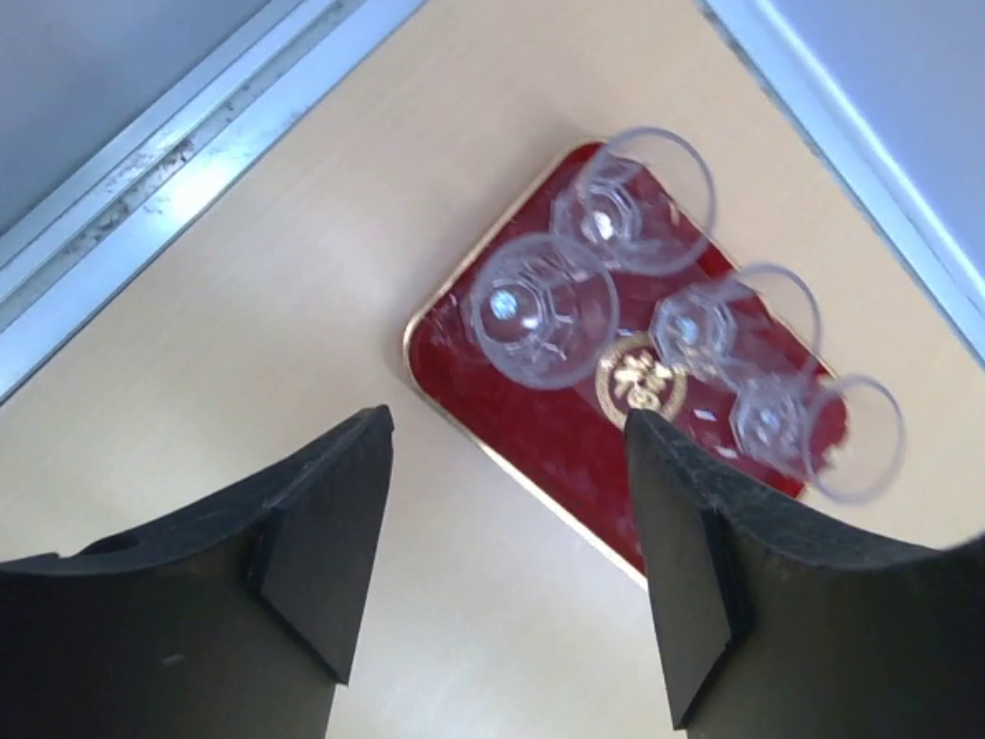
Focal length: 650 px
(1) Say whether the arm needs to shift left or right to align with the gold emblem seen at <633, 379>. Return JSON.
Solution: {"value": "right"}
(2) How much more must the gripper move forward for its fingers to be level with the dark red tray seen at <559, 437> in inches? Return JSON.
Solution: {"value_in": 4.0}
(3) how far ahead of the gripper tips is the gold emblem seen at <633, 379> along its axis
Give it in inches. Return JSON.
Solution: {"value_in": 5.3}
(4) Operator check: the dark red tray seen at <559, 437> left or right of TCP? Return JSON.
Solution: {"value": "right"}
